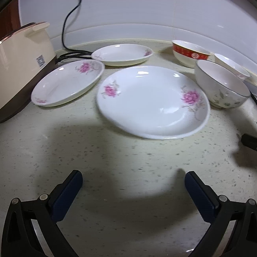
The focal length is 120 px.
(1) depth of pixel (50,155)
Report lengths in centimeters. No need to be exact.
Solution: That's 13 centimeters.
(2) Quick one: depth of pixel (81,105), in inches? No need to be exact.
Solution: Roughly 7 inches.
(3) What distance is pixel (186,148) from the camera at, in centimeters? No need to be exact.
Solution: Close to 13 centimeters.
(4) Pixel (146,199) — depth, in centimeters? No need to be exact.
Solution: Close to 10 centimeters.
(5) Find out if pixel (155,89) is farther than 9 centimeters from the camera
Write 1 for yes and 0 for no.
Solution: 1
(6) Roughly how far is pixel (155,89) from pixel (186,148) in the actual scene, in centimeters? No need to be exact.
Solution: About 11 centimeters apart.
